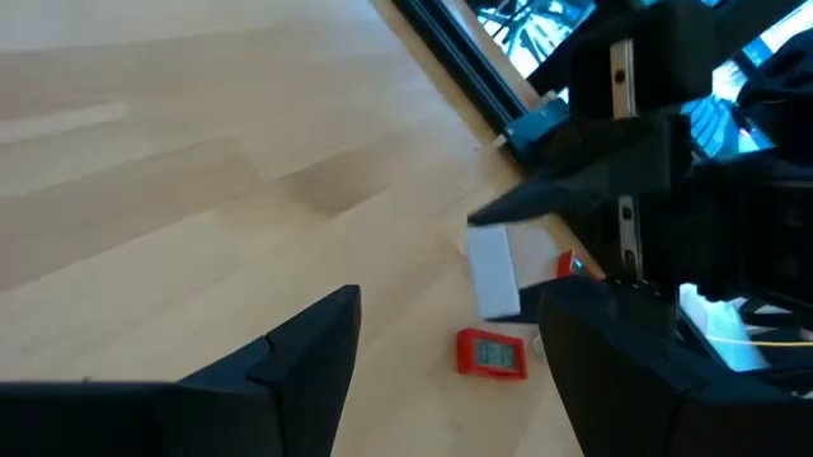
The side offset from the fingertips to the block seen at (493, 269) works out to 0.02 m to the right.
